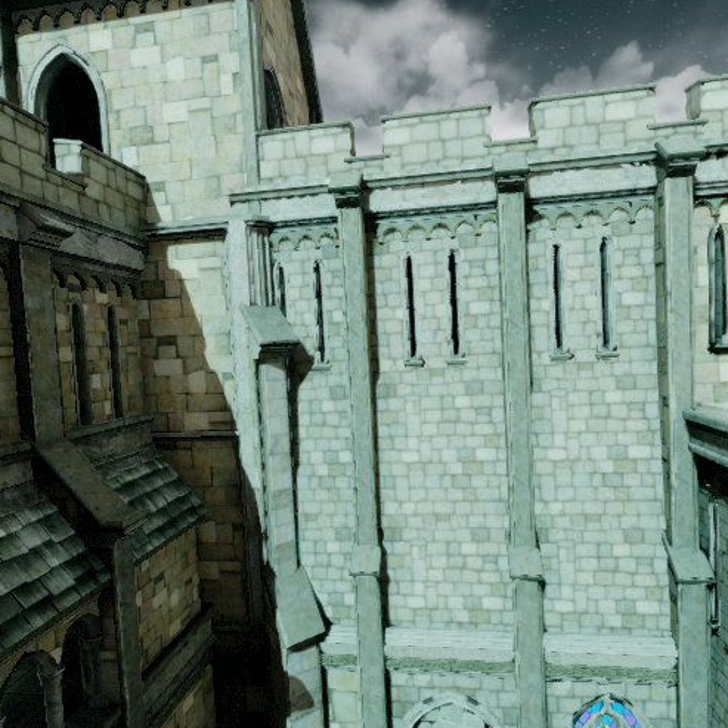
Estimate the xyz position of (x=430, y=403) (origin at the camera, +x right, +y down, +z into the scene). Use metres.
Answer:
(1.52, 0.91, 10.66)

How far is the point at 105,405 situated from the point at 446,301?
25.2 ft

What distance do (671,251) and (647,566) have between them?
21.4 ft

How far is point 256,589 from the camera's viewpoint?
11.1 m

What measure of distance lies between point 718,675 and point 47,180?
51.4 ft

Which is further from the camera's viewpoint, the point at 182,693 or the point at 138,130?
the point at 138,130

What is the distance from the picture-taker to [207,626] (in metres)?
11.4

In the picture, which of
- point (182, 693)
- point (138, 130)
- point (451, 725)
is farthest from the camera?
point (138, 130)

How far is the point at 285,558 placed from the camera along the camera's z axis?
1076 centimetres

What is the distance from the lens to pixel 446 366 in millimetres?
10592

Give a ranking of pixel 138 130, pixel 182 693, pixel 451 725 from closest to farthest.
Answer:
pixel 182 693
pixel 451 725
pixel 138 130

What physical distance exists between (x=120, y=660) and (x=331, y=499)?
482 centimetres

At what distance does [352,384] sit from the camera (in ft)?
34.3

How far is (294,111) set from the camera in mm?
14656

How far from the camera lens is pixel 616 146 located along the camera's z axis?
31.4 ft

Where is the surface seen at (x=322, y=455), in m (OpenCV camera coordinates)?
(-0.95, 2.15, 11.09)

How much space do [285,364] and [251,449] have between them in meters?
2.13

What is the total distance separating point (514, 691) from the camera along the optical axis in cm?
1013

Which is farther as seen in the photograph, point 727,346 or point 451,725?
point 451,725

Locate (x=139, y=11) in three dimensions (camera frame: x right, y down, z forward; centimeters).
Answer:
(-517, -816, 1129)

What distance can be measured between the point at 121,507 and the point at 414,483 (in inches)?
230

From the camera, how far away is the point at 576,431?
10.0m
